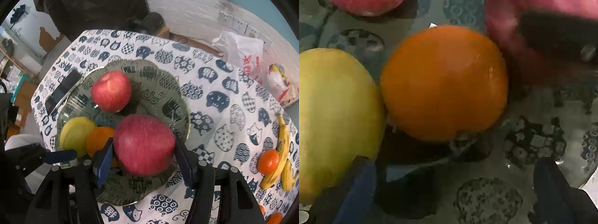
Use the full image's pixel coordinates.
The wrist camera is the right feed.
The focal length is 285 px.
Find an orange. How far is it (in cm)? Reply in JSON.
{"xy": [443, 82], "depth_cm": 12.3}
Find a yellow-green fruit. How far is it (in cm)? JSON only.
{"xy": [315, 121], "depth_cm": 10.7}
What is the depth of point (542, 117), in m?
0.181
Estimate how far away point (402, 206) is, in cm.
16.0
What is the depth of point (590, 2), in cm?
10.8
